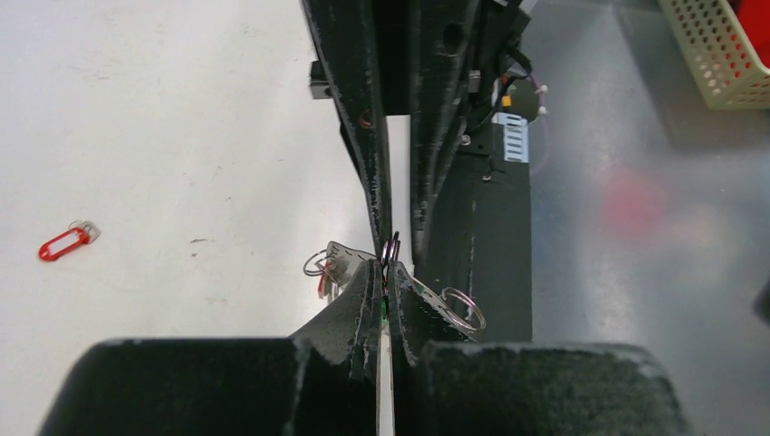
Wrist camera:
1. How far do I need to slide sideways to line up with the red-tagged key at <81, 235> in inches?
Left: 13 inches
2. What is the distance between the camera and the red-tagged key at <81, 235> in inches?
16 inches
